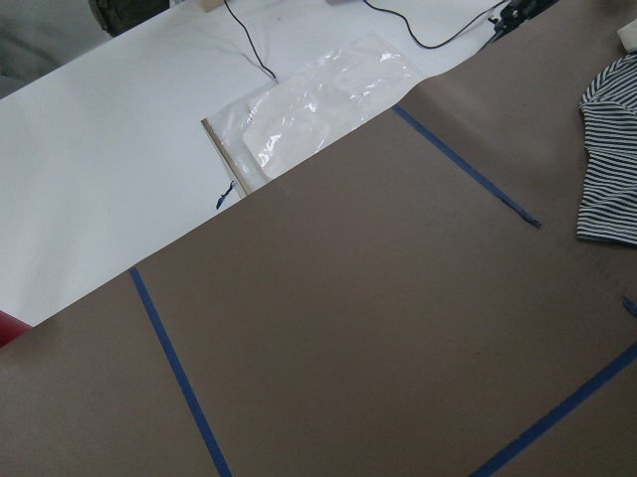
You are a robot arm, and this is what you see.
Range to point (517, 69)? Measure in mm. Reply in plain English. Along the camera's viewing axis, point (517, 69) is 625mm out.
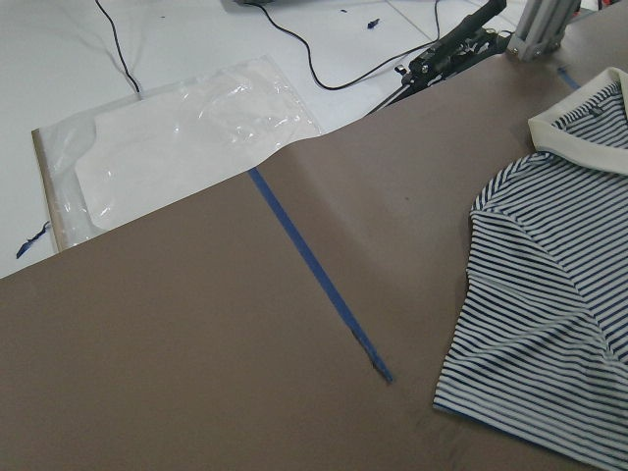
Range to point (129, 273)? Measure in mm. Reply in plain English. Along the camera's viewing axis, point (129, 273) is 425mm out.
